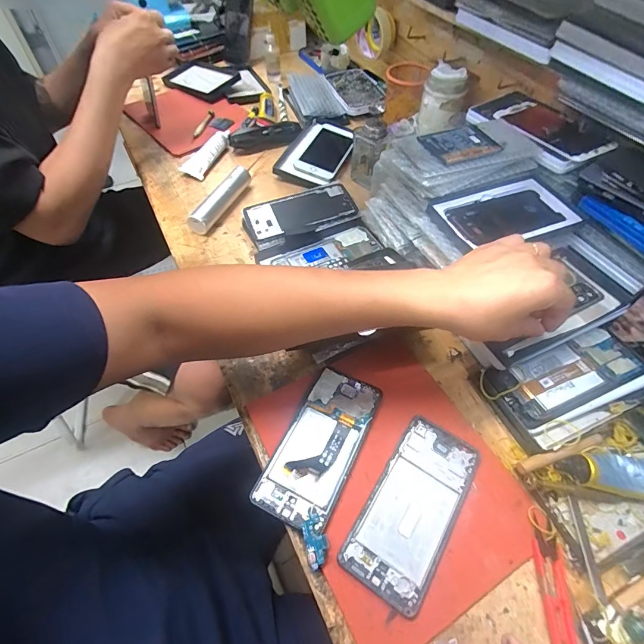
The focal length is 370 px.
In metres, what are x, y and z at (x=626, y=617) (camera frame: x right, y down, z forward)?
(0.244, 0.237, 0.299)

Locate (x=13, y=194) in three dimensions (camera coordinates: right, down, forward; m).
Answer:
(-0.392, -0.162, 0.475)

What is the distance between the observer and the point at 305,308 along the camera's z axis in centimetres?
31.4

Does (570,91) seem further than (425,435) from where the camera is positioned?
Yes

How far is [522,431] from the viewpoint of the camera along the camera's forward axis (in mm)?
386

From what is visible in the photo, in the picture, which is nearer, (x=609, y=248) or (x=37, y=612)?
(x=37, y=612)

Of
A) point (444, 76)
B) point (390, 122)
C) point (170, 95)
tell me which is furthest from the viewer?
point (170, 95)

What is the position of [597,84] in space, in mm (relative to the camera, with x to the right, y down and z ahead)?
(305, -262, 413)

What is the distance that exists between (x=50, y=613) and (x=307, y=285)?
1.002 ft

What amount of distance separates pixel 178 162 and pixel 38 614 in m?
0.635

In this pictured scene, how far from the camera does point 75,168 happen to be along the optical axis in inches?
20.82

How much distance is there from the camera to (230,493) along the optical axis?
47.3 centimetres

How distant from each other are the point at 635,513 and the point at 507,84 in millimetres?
572

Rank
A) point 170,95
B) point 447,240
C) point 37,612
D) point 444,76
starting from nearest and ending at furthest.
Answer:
point 37,612 < point 447,240 < point 444,76 < point 170,95

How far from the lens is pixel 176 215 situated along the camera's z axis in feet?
1.939

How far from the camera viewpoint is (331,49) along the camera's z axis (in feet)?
2.790

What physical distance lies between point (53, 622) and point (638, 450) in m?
0.534

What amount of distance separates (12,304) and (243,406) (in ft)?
0.755

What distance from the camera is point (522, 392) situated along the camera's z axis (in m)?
0.389

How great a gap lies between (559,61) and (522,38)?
0.066 meters

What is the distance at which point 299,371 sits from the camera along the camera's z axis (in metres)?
0.438

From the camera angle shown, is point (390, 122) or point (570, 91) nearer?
point (570, 91)

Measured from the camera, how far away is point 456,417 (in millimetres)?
406
